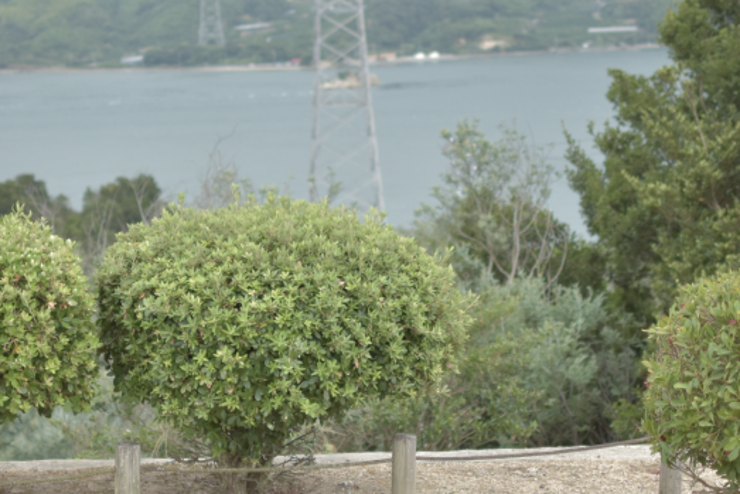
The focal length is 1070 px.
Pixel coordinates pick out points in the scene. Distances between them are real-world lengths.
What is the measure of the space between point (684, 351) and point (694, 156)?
7709 millimetres

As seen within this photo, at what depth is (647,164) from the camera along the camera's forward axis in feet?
45.3

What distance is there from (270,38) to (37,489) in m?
45.7

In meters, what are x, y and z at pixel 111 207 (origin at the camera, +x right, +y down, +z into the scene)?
(-5.25, -0.80, 21.50)

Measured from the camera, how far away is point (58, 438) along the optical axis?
367 inches

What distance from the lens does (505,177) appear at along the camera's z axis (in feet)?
51.6

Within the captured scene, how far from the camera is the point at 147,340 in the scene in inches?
218

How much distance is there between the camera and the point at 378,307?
5.50m

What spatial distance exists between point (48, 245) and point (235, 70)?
44270 millimetres

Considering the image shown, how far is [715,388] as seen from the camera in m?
4.52

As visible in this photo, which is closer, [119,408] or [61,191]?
[119,408]

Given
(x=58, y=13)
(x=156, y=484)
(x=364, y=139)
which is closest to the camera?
(x=156, y=484)

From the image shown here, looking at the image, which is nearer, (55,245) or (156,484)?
(55,245)

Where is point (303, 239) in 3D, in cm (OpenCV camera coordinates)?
(-35, -4, 563)

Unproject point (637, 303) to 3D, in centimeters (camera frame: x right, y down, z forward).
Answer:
(337, 72, 1369)

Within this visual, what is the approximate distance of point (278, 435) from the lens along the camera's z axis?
6009 millimetres

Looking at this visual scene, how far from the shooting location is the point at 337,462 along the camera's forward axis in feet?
22.3

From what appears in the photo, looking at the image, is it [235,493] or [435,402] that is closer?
[235,493]

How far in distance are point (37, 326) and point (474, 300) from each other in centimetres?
249

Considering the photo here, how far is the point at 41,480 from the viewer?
5.93 metres

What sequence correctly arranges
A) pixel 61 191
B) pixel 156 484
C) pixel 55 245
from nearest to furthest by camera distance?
pixel 55 245 → pixel 156 484 → pixel 61 191

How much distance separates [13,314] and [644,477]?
4.36 m

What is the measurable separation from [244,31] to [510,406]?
44064 mm
